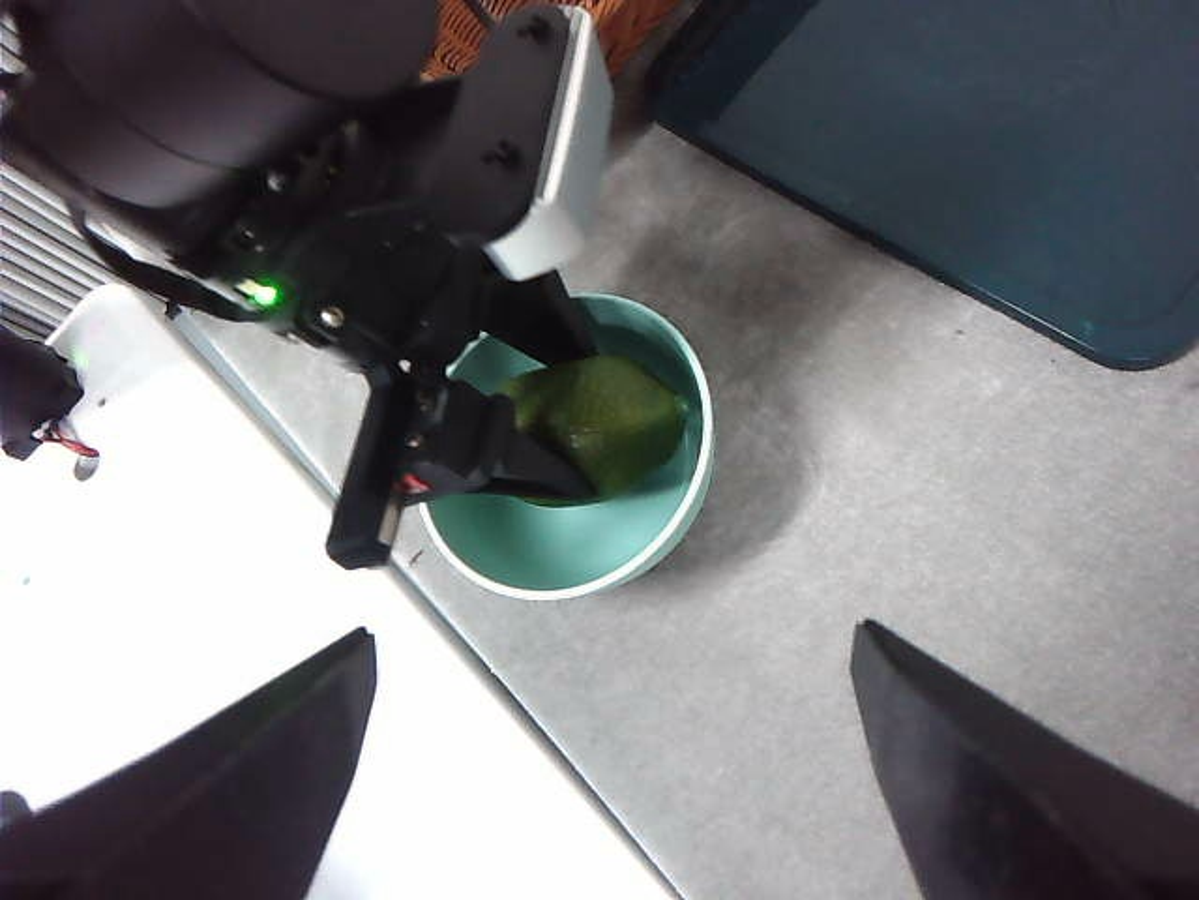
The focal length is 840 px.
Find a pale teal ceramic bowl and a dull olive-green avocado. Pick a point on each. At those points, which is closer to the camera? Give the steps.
Pale teal ceramic bowl: at (527, 552), depth ≈ 34.2 cm
Dull olive-green avocado: at (596, 411), depth ≈ 29.5 cm
Compare the depths: 29.5 < 34.2
Closer to the camera: dull olive-green avocado
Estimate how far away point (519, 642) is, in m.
0.353
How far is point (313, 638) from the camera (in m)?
0.388
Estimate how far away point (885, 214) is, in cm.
35.1
